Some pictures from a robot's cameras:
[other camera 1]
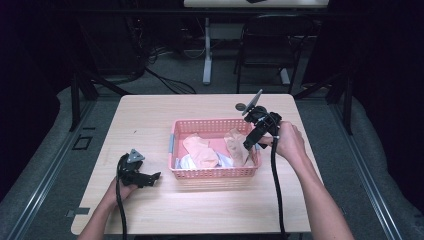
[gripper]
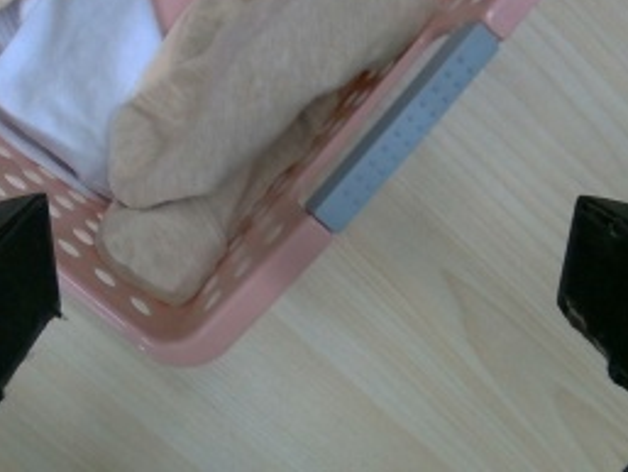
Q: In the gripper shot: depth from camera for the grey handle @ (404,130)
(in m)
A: 0.162
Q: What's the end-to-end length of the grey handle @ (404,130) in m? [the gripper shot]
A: 0.079
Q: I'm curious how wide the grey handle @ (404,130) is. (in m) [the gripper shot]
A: 0.015
